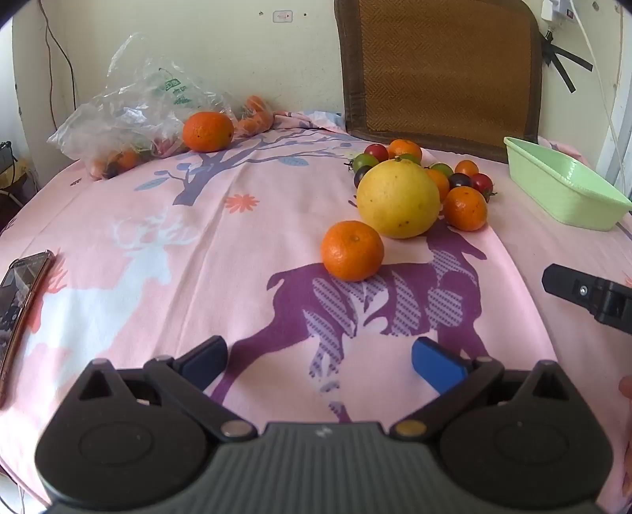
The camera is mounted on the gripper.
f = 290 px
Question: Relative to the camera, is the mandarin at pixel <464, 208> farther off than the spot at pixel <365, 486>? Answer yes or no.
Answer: yes

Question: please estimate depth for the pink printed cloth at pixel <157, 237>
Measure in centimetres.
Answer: 22.2

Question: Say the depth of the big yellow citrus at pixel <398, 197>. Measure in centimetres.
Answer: 19.3

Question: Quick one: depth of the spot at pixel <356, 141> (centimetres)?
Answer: 41.9

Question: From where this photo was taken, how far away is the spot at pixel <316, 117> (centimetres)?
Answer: 47.2

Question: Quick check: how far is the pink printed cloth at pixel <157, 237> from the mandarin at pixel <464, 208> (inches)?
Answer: 10.1

